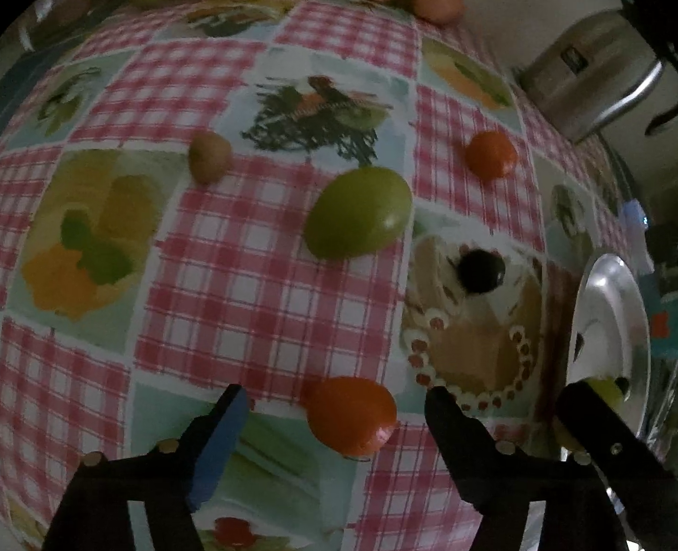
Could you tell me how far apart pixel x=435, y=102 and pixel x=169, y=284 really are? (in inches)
My estimate is 8.9 inches.
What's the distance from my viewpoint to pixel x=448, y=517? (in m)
I'd say 0.116 meters.
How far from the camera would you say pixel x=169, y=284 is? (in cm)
12.1 centimeters, roughly.
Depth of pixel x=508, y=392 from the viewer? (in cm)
About 14.8 centimeters from the camera.
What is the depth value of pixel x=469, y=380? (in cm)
Somewhere near 14.4 centimeters.
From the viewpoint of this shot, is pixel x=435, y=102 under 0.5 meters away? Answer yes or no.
Yes.
